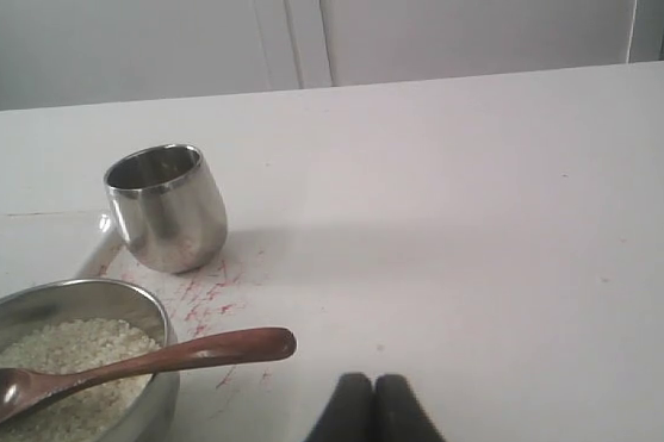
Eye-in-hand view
**Question:** Determine the distance from the steel cup at (167, 209) to the dark wooden spoon at (166, 355). Report lengths in m. Reply in plain English.
**Answer:** The segment joining the steel cup and the dark wooden spoon has a length of 0.167 meters.

**Question:** How far should the jaws open to grab the steel cup? Report lengths in m. Reply in plain English.
**Answer:** Side to side, the width of the steel cup is about 0.075 meters.

**Question:** Tell me the distance from the viewpoint to the dark wooden spoon. Report lengths in m. Reply in plain English.
**Answer:** The dark wooden spoon appears at a camera distance of 0.266 meters.

**Question:** In this picture, how far from the camera is the metal bowl? Report lengths in m. Reply in plain English.
**Answer:** Seen from the camera, the metal bowl lies at a depth of 0.252 meters.

